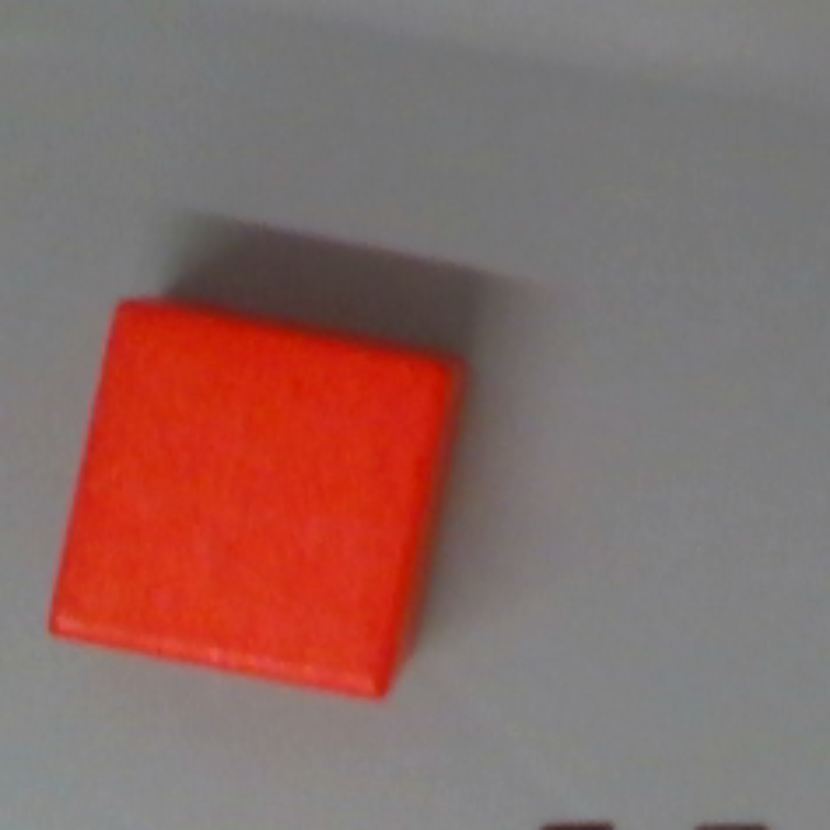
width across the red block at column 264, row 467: 0.04 m
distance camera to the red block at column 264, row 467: 0.27 m
